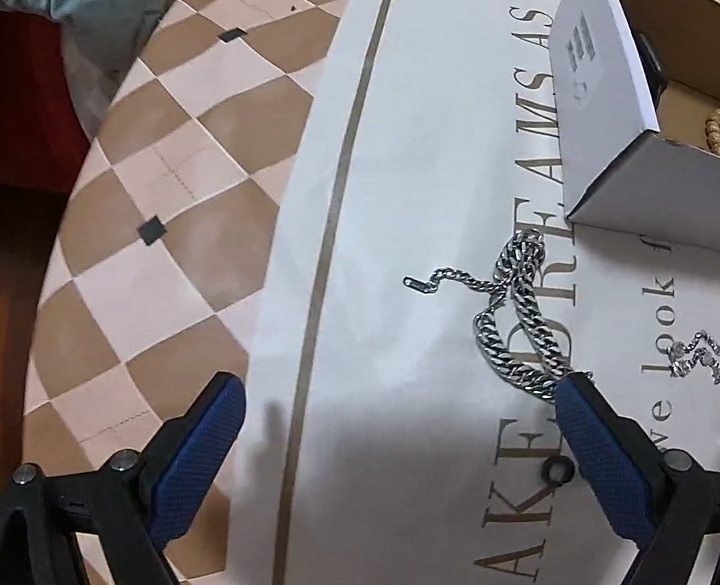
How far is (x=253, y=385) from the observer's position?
14.6 cm

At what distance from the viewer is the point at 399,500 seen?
0.133 metres

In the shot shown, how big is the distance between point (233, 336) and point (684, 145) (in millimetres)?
168

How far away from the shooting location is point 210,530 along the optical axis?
0.133 meters

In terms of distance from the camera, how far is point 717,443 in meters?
0.123

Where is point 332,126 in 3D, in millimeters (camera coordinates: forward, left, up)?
(168, 13, 73)

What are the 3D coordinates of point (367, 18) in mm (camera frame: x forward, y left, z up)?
(184, -1, 150)

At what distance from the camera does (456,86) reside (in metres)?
0.170

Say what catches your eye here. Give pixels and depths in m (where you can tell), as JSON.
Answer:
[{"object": "tablecloth", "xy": [409, 110], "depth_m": 0.168}, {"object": "heavy curb chain", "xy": [517, 327]}, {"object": "small black ring", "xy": [560, 469]}]

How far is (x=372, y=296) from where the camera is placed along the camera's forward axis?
0.493 feet

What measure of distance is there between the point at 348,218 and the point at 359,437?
8.4 cm

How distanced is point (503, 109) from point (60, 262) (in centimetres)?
23.2

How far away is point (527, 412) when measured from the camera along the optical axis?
137 mm

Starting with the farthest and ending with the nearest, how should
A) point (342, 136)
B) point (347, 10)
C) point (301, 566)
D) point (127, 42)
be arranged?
point (127, 42)
point (347, 10)
point (342, 136)
point (301, 566)

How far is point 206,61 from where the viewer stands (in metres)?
0.184

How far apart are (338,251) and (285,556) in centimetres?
12.3

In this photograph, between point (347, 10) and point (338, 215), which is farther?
point (347, 10)
